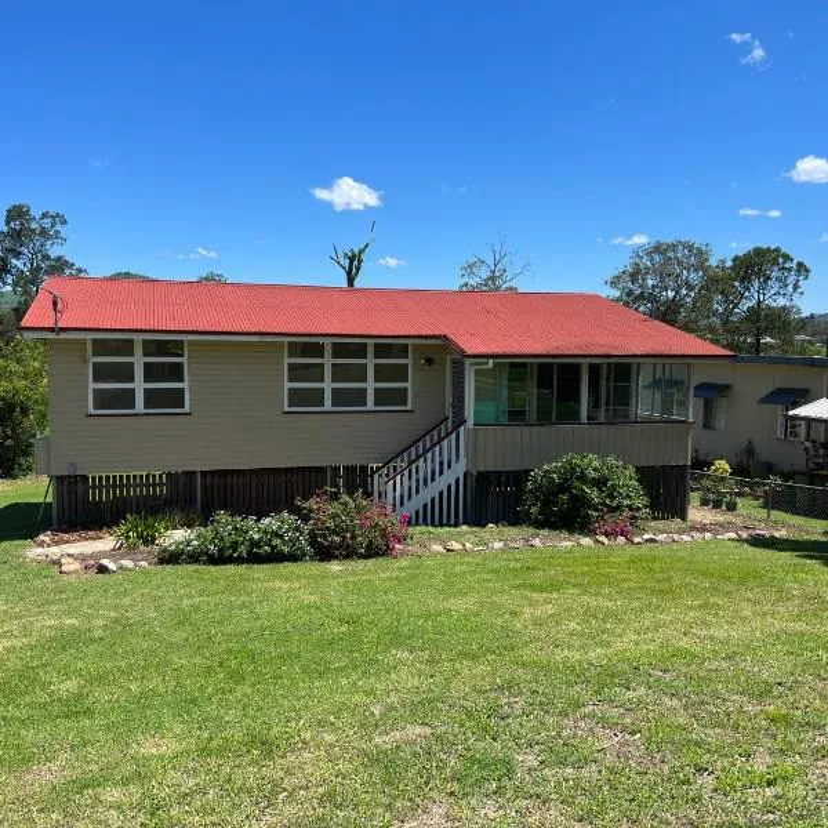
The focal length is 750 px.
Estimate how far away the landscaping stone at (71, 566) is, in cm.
961.7
